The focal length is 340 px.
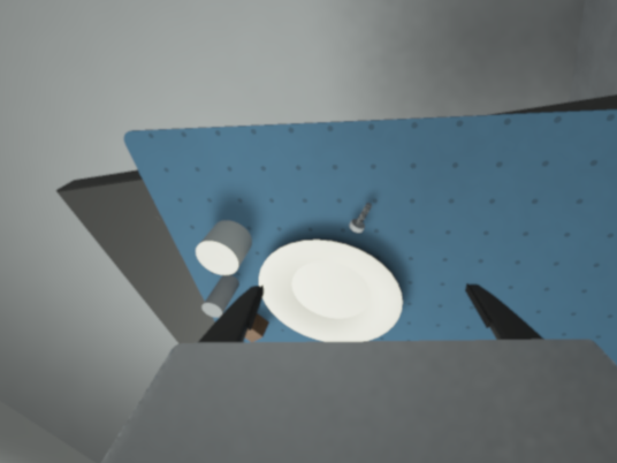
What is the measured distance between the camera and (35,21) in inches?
49.47

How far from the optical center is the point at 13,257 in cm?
215.8

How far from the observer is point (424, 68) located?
99.0 cm

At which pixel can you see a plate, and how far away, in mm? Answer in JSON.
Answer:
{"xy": [330, 291], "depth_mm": 388}

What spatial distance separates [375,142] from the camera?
0.905 feet

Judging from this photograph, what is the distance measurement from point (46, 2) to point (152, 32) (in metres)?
0.35

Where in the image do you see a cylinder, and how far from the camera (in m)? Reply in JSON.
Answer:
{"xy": [225, 248], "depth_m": 0.342}

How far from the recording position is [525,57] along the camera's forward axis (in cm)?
89.9

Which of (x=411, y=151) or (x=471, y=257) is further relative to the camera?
(x=471, y=257)

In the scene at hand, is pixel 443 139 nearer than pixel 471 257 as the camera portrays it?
Yes

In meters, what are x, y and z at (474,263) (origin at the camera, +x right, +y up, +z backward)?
(0.167, -0.032, -0.317)

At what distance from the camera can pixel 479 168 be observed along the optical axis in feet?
0.86

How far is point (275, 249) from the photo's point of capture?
0.38m

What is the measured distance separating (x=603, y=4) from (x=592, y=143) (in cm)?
80.5

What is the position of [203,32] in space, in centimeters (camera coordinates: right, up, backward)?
(-31.7, 61.4, -111.9)

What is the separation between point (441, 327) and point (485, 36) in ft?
2.95

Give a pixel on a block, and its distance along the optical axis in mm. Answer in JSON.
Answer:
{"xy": [257, 328], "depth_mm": 440}

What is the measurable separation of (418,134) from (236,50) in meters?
1.03

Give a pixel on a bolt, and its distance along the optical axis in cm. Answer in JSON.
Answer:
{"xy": [358, 221], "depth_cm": 31.4}

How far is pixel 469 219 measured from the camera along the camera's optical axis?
0.957 ft
